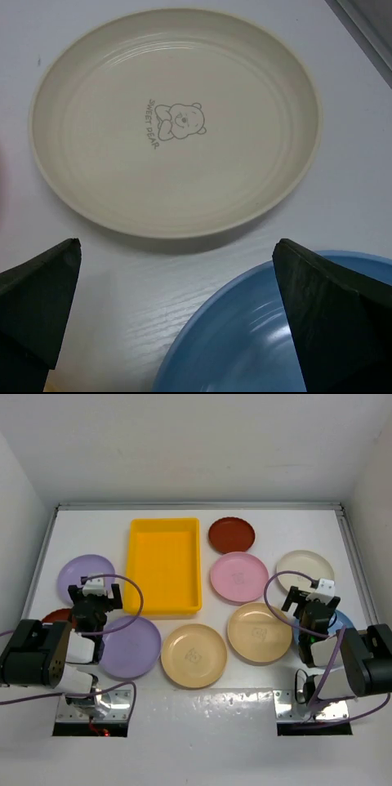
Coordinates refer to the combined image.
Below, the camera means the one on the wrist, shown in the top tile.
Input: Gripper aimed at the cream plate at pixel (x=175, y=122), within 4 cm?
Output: Yep.
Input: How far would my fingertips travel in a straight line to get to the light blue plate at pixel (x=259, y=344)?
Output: Approximately 7.4 cm.
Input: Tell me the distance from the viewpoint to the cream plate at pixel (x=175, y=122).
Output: Maybe 23.9 cm.
